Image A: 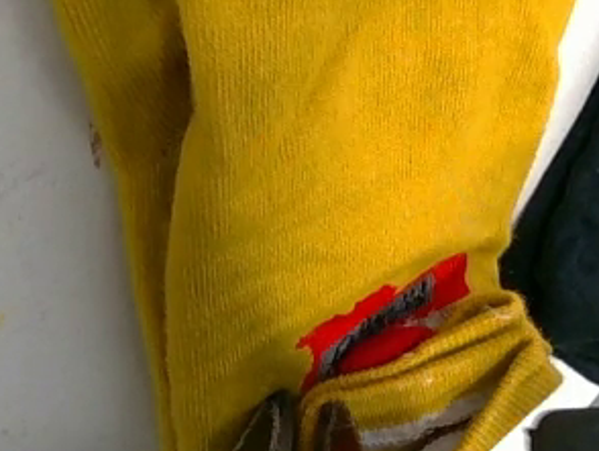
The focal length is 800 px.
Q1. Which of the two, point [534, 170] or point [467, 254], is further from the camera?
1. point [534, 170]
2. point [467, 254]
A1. 1

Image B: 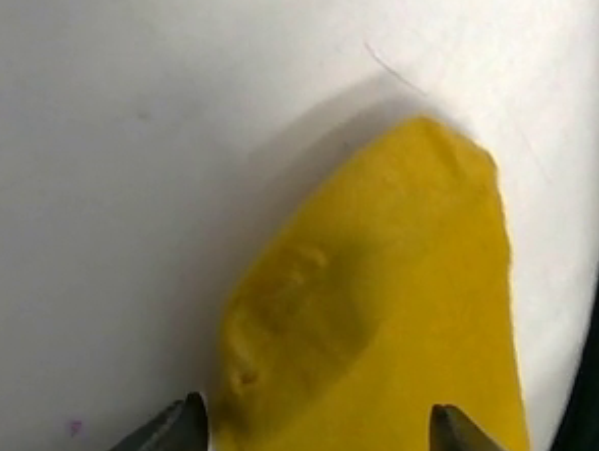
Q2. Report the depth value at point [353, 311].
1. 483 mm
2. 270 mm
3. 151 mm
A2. 3

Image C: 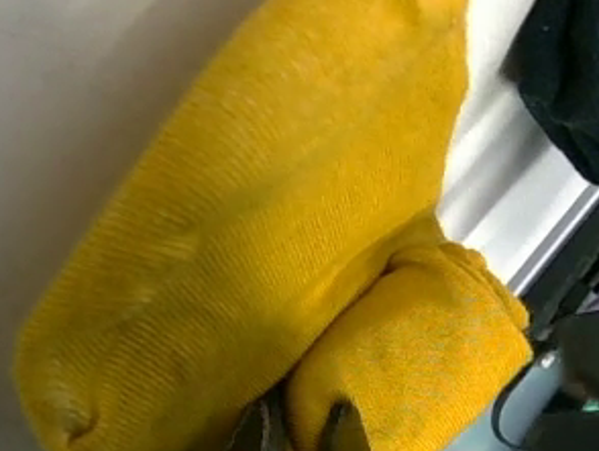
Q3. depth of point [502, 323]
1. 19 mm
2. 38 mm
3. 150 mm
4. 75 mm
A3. 3

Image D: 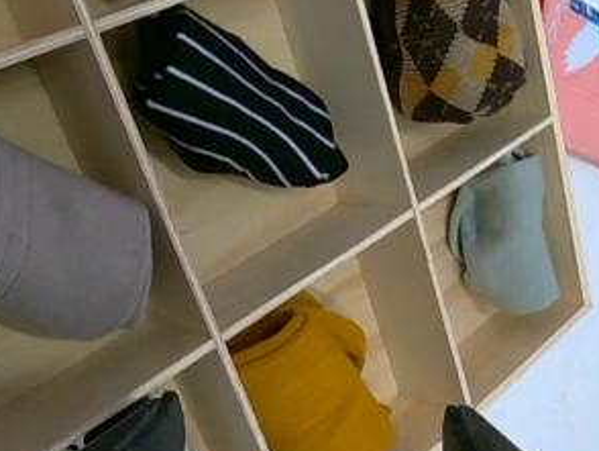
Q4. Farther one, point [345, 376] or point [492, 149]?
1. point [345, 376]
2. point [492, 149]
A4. 2

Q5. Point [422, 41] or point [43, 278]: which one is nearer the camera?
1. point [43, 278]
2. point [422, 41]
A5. 1

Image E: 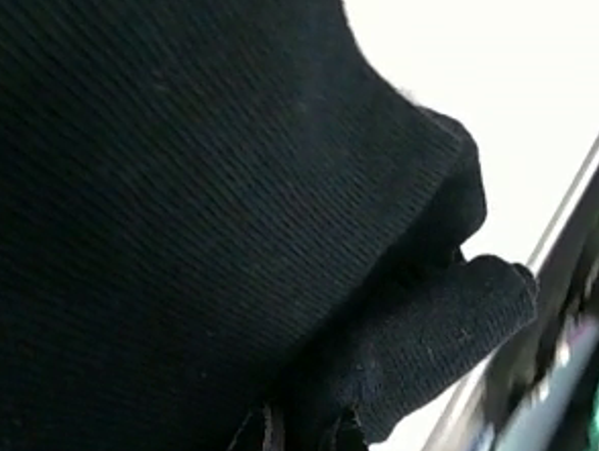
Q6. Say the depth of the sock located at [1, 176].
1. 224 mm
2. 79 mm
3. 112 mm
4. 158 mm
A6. 2

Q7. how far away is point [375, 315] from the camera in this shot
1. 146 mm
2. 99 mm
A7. 1

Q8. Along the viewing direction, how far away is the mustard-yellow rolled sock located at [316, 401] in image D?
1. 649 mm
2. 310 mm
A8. 2

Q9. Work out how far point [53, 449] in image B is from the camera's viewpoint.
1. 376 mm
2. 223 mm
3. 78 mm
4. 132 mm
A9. 4

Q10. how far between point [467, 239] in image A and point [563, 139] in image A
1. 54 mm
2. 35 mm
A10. 1

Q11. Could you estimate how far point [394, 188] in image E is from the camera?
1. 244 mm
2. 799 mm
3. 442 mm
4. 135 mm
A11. 4

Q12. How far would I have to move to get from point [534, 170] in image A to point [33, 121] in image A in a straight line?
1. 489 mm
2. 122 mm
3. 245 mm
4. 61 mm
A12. 2

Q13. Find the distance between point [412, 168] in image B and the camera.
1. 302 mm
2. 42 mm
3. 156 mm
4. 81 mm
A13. 3

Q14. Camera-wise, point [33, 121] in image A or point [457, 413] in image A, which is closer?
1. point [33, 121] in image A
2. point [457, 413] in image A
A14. 1

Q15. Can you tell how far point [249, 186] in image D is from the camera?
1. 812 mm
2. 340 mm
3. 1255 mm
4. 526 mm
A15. 2

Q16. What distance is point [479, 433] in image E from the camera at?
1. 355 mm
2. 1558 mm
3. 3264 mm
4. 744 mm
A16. 1

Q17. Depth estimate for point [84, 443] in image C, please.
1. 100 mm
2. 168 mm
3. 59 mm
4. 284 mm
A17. 1

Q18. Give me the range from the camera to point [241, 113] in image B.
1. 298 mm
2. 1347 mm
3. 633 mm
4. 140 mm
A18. 4

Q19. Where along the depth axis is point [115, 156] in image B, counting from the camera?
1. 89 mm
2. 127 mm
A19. 2

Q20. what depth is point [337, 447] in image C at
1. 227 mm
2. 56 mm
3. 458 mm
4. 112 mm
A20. 4

